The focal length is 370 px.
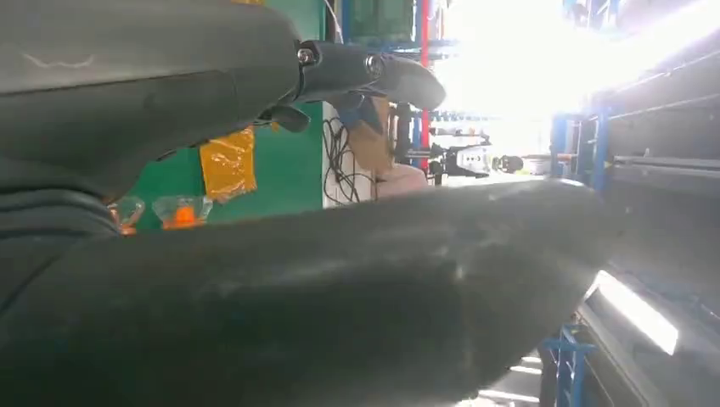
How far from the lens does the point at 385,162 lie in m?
1.286

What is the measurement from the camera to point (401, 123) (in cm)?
125.6

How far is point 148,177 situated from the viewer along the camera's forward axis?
0.404 metres

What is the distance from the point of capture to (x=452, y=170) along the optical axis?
3664 millimetres
